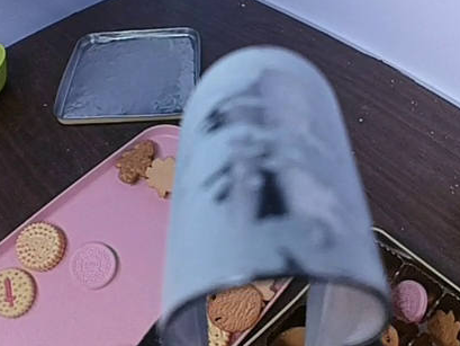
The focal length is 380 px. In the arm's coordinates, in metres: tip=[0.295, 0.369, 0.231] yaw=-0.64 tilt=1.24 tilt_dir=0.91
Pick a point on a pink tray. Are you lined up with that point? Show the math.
Pink tray: at (73, 327)
Where the gripper would land, going straight down: (259, 323)
Offset right in the image ≈ -0.141 m
Offset up in the image ≈ 0.043 m
Image right, in the arm's axes = (cos(yaw), sin(yaw)) = (cos(-0.64), sin(-0.64)) = (0.802, -0.597)
Image up, in the arm's axes = (-sin(yaw), cos(yaw)) = (0.597, 0.802)
Move = offset right × image right + offset up × image up = -0.141 × (0.802, -0.597) + 0.043 × (0.597, 0.802) = (-0.087, 0.119) m
New position = tip + move = (0.295, 0.369) + (-0.087, 0.119) = (0.208, 0.488) m
Length of the move = √((-0.087)² + 0.119²) = 0.147 m
Lined up (within 0.02 m)? 0.147 ≥ 0.02, so no
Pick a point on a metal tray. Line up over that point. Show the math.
Metal tray: at (136, 76)
Where the gripper would land, going straight down: (259, 323)
Offset right in the image ≈ -0.146 m
Offset up in the image ≈ 0.367 m
Image right, in the arm's axes = (cos(yaw), sin(yaw)) = (cos(-0.64), sin(-0.64)) = (0.802, -0.597)
Image up, in the arm's axes = (-sin(yaw), cos(yaw)) = (0.597, 0.802)
Move = offset right × image right + offset up × image up = -0.146 × (0.802, -0.597) + 0.367 × (0.597, 0.802) = (0.102, 0.381) m
New position = tip + move = (0.295, 0.369) + (0.102, 0.381) = (0.397, 0.750) m
Length of the move = √(0.102² + 0.381²) = 0.394 m
Lined up before the move (within 0.02 m)? 0.394 ≥ 0.02, so no
